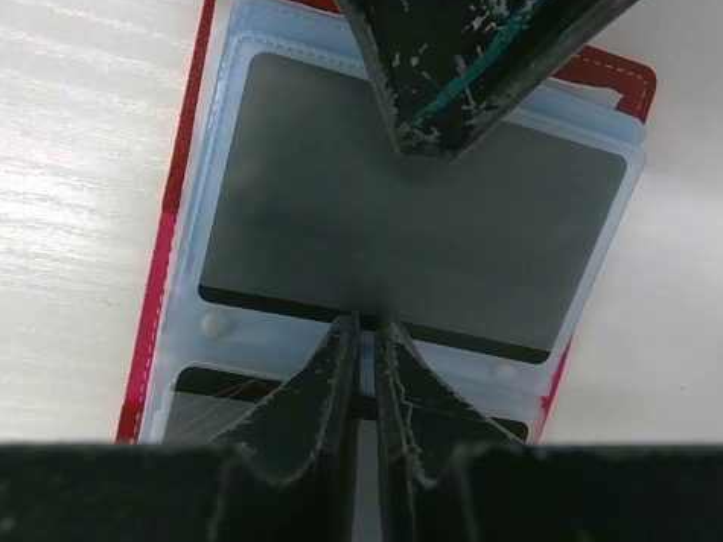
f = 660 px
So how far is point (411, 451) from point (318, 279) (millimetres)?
72 mm
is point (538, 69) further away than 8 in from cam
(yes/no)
no
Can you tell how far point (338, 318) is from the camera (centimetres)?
14.2 cm
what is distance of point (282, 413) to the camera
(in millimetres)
89 mm
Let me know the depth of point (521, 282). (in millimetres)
151 mm
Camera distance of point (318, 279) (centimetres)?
14.3 cm
